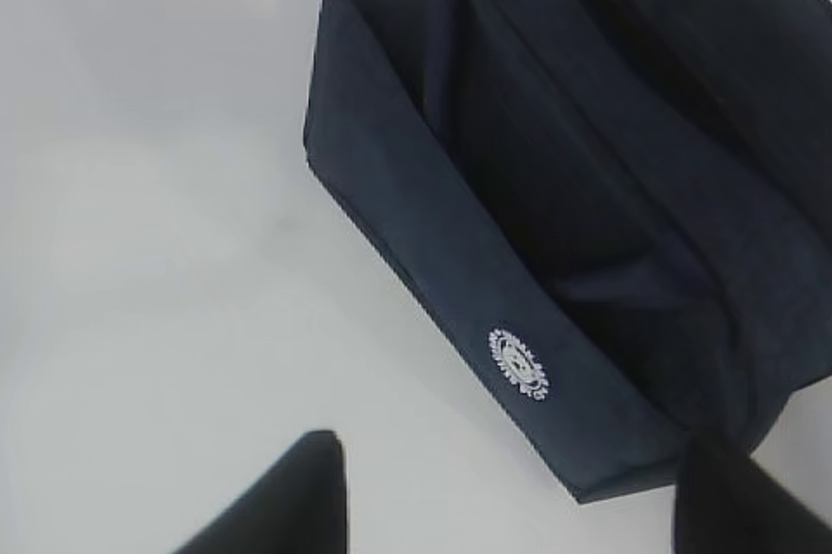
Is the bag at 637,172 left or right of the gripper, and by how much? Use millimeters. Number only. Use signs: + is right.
35
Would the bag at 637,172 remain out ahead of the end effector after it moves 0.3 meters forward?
No.
